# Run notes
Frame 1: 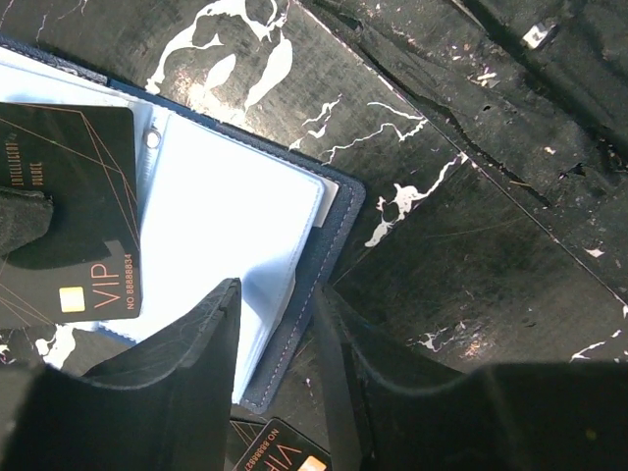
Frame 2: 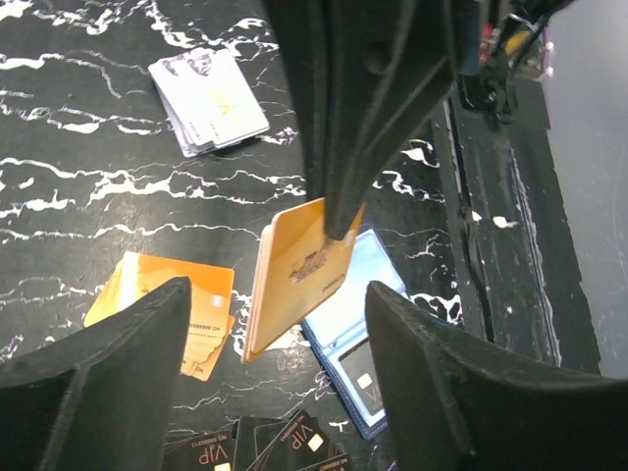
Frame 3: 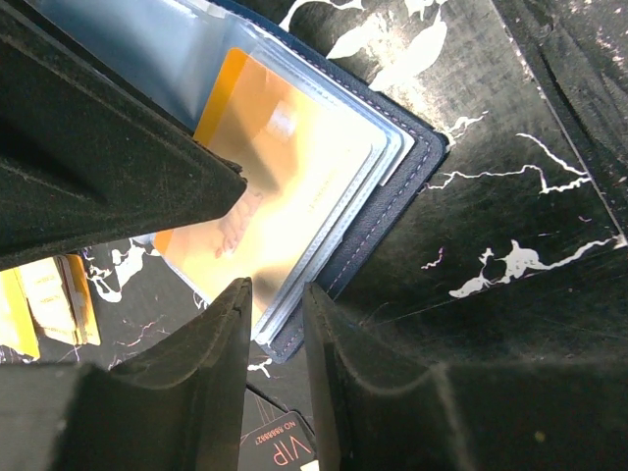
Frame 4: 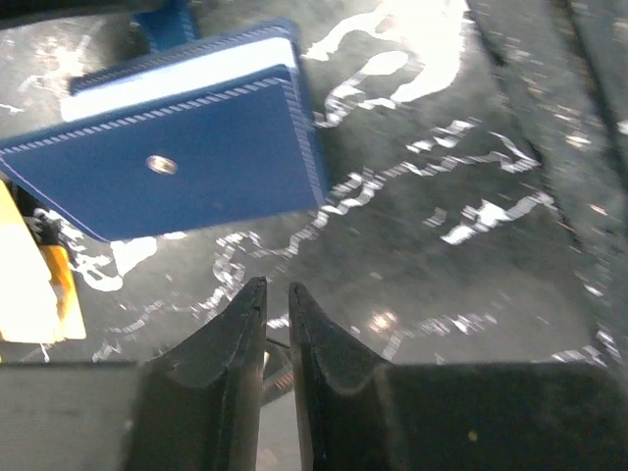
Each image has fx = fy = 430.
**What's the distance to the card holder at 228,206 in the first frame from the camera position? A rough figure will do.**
~151 millimeters

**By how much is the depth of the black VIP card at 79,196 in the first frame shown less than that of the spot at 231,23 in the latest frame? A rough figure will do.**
28 millimeters

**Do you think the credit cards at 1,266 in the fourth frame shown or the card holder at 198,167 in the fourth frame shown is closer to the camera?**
the card holder

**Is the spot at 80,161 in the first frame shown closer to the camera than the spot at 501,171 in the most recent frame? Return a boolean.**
true

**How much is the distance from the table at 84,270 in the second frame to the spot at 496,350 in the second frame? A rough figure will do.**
~308 millimeters

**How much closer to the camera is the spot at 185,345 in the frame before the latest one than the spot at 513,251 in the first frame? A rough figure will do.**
62 millimeters

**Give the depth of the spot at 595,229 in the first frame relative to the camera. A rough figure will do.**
~149 millimeters

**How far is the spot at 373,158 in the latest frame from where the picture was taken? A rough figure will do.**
~187 millimeters

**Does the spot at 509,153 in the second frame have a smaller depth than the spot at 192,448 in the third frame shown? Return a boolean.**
false

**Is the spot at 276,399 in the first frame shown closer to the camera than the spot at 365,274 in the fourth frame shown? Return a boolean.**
true

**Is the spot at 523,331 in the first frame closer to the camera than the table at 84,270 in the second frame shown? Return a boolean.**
true

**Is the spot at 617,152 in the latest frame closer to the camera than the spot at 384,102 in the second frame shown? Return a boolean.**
false

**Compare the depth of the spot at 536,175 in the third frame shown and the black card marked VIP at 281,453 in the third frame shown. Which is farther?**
the black card marked VIP at 281,453 in the third frame shown

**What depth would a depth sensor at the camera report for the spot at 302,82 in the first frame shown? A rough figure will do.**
~146 millimeters

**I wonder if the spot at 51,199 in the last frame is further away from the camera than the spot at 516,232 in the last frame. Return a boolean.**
false

